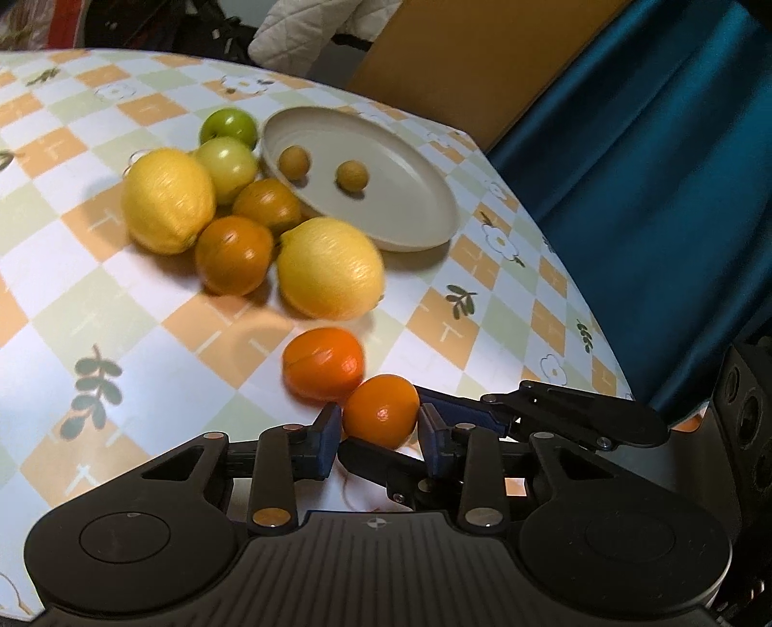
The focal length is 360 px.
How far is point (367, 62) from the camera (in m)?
0.56
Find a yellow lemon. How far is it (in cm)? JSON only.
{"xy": [167, 201], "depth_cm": 15.2}
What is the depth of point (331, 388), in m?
0.17
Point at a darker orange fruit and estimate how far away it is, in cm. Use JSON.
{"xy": [323, 364], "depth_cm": 17.1}
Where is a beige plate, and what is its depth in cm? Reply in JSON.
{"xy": [406, 208], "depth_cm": 32.8}
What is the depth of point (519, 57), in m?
0.49
